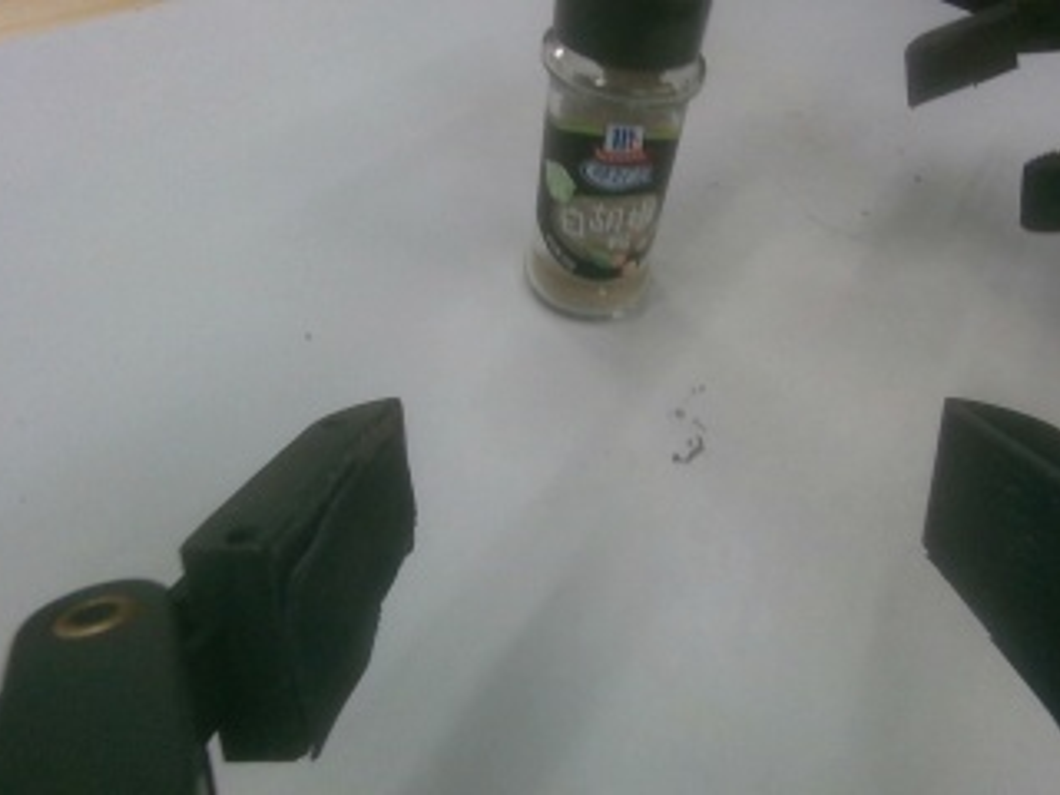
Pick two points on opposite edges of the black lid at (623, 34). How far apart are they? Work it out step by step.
Physical size ≈ 3.3 cm
Edge pixels: (558, 34), (700, 34)
Apparent size = 700 − 558 = 142 px
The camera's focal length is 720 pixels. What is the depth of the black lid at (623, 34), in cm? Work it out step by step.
Depth = focal length × physical size / apparent size = 720 × 3.3 / 142 = 16.7 cm
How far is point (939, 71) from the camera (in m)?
0.258
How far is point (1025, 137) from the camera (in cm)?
37.1
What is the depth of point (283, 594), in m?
0.065
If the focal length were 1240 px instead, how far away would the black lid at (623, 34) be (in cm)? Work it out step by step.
Depth = focal length × physical size / apparent size = 1240 × 3.3 / 142 = 28.8 cm
